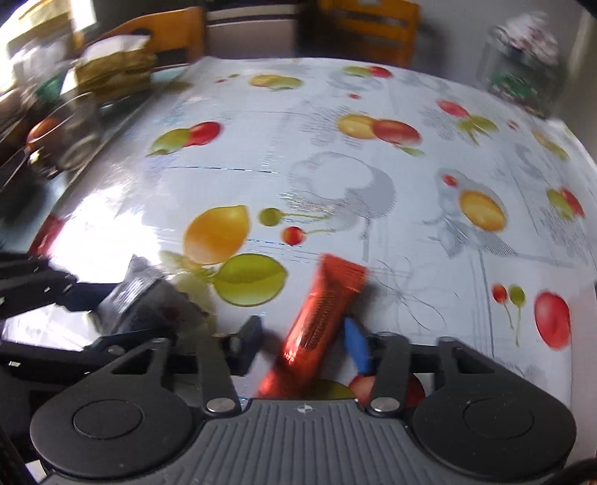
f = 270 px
Query: Are the camera and point (x=185, y=352) separated by more than 120 mm? Answer yes or no.
Result: no
Query: Can you tell me whether point (x=453, y=159) or point (x=208, y=92) is closer to the camera? Tell me briefly.
Result: That's point (x=453, y=159).
Query: Give the depth of point (x=190, y=46) relative to the camera. A rough figure will do. Tell me briefly.
Result: 437 mm, roughly.
Query: Need depth of point (x=352, y=292) from the camera. A rough figure will do. Tell me briefly.
Result: About 162 mm.
